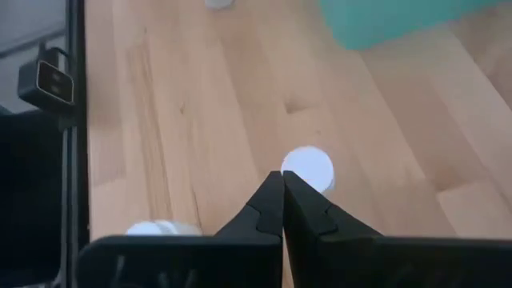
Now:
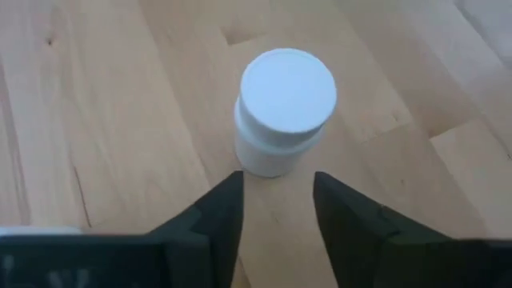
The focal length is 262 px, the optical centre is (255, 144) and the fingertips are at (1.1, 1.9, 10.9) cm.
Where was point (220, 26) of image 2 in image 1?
[283, 99]
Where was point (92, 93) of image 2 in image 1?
[204, 146]
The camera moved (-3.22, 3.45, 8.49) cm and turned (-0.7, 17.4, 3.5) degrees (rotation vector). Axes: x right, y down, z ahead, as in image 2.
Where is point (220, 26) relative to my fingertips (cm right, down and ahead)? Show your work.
Match in image 1: (283, 99)
Lens distortion: small
Without the rotation = (283, 99) rotated by (0.7, -17.4, -3.5) degrees = (200, 96)
Parallax in y = 96 - 26 = 70 px
Pixels from centre = 96 - 144 = -48 px
Depth = (focal length * move down - pixels from centre * move ahead) / parallax = (262 * 3.45 - (-48) * 8.49) / 70 = (903.9 - (-407.52)) / 70 = 1311.42 / 70 = 18.7 cm
Right of the camera = (x - centre x) * depth / focal length = (220 - 255) * 18.7 / 262 = -2.5 cm
Down from the camera = (y - centre y) * depth / focal length = (26 - 144) * 18.7 / 262 = -8.4 cm
From the fingertips = (right, down, depth) - fingertips = (-2.5, -8.4, 18.7) - (1.1, 1.9, 10.9) = (-3.6, -10.3, 7.8) cm
Between the fingers? no
